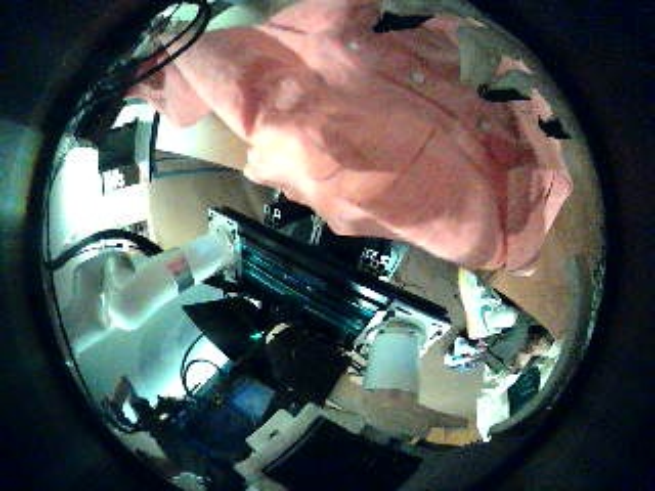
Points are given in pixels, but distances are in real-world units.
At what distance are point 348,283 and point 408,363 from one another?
166mm

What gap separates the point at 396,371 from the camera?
17.0 centimetres

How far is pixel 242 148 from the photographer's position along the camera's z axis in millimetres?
188

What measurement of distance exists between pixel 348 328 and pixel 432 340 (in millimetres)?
172

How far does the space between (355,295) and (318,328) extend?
5.83 inches

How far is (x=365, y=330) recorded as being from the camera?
27.1 centimetres

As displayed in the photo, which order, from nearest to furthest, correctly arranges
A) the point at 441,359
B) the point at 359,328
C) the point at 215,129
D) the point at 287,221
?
1. the point at 215,129
2. the point at 359,328
3. the point at 287,221
4. the point at 441,359

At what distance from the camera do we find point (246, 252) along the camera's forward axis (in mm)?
343

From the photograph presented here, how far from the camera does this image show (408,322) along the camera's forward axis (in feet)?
0.744

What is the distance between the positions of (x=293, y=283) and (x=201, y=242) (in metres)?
0.229

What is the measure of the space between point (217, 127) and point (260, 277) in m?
0.327

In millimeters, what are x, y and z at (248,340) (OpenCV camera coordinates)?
(-171, 232, 300)

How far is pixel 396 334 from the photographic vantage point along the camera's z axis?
0.229m

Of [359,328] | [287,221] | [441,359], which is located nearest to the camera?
[359,328]

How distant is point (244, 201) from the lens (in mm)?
1247

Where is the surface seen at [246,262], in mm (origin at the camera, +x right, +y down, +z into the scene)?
(-186, 53, 357)

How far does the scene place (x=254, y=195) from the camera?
117.5cm

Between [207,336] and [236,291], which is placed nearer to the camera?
[207,336]

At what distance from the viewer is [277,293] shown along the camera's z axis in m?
0.349

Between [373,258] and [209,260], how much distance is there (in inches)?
13.51

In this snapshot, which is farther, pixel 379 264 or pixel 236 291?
pixel 236 291

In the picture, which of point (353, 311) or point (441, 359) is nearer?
point (353, 311)

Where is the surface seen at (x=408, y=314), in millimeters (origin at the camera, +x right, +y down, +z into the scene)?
(145, 122, 223)
